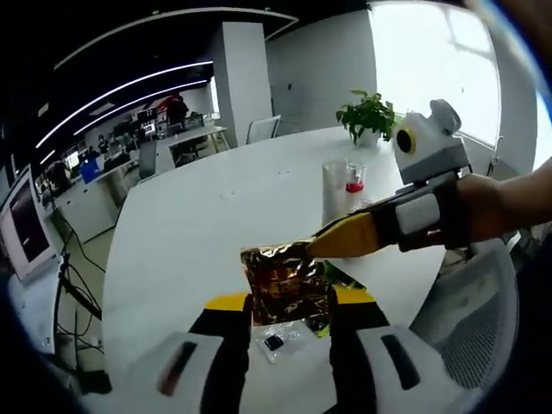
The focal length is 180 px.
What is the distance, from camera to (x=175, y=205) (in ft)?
1.890

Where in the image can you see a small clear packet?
[280, 341]

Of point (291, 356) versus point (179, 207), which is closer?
point (291, 356)

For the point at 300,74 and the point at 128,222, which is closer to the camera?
the point at 128,222

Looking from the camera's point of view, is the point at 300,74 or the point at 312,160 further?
the point at 300,74

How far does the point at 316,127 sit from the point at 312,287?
3.268 meters

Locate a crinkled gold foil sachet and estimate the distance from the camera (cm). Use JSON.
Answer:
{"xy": [280, 283], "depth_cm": 12.4}

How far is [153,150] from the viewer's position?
155.3 centimetres

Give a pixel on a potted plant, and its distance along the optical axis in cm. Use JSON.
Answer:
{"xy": [368, 116], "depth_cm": 81.0}

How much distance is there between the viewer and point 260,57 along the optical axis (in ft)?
7.416

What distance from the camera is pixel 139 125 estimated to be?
3.388 metres

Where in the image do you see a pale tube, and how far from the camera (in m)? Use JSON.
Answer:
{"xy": [334, 191], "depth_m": 0.280}

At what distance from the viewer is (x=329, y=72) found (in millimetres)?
2226

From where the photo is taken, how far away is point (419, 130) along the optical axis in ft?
0.379

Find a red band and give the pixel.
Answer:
(354,186)

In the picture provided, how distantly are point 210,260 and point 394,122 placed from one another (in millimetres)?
1086

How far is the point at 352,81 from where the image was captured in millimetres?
2054

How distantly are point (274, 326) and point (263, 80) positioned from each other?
3.248m

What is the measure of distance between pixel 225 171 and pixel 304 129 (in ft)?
9.292

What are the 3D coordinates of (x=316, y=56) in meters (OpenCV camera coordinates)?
(0.612, -2.494, 2.228)

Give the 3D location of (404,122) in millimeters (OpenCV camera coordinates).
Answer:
(121, -80, 131)

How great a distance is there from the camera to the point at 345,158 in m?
0.794
